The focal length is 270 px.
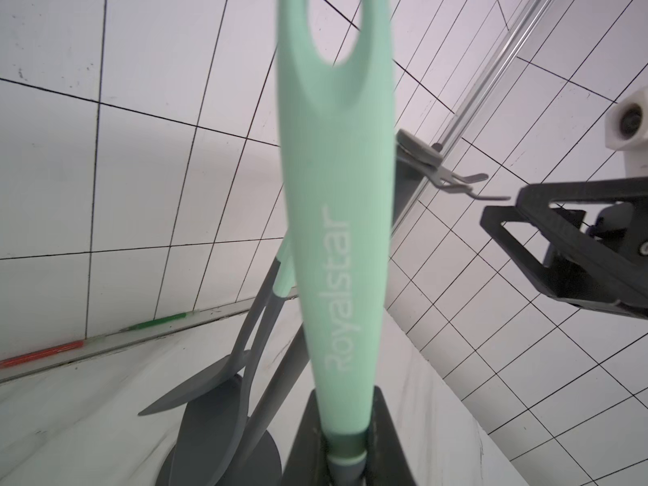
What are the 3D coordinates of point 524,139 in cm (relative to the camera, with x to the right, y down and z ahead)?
(38.7, -18.8, 49.5)

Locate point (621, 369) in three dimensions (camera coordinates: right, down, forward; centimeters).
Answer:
(50.3, 20.0, 41.6)

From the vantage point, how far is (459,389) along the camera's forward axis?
0.616m

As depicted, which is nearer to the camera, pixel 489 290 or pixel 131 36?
pixel 131 36

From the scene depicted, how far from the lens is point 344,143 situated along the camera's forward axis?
40mm

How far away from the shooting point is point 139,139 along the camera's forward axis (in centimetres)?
29.0

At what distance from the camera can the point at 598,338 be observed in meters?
0.434

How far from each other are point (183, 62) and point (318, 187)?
297 mm

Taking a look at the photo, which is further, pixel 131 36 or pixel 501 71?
pixel 501 71

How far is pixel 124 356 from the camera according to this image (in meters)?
0.377

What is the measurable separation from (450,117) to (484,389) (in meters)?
0.560

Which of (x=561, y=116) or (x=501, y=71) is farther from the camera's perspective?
(x=501, y=71)

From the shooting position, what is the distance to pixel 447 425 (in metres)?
0.529

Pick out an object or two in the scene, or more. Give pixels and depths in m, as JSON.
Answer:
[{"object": "spatula", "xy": [335, 252], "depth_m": 0.047}]

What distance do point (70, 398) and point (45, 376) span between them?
3.7 centimetres

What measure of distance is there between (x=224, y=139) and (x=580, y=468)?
31.11 inches

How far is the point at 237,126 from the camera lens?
13.17 inches

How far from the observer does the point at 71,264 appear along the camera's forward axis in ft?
1.100
